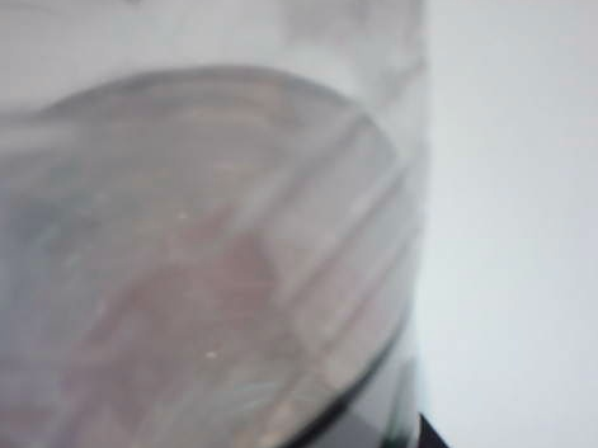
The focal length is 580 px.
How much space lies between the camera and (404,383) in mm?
189

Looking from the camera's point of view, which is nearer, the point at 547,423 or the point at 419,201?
the point at 547,423

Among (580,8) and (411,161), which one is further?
(580,8)

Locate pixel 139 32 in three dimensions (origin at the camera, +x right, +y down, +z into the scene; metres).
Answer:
(-0.089, -0.107, 0.321)

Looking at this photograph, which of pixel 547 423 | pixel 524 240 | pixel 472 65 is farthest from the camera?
pixel 472 65

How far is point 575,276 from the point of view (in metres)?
0.21

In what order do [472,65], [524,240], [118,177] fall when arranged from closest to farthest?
[524,240] < [118,177] < [472,65]

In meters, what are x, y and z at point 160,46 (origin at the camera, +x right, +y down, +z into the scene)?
(-0.075, -0.097, 0.313)

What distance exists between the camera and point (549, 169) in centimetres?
24.3

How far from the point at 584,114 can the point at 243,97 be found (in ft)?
0.52

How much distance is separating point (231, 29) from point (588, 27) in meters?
0.19

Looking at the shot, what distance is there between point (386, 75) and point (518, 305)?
0.14m

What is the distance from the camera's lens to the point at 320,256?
0.720 ft

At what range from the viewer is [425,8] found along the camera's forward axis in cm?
32.7

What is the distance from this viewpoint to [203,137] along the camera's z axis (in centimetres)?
26.5

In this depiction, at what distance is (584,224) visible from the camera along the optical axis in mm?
224

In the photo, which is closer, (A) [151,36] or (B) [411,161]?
(B) [411,161]

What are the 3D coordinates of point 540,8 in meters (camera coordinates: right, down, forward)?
(0.134, -0.120, 0.318)

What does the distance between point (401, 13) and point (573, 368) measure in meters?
0.22

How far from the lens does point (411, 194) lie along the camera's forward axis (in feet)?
0.79

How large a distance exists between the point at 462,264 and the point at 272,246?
0.07 metres

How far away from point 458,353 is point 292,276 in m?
0.06

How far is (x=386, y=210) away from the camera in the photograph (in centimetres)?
23.5
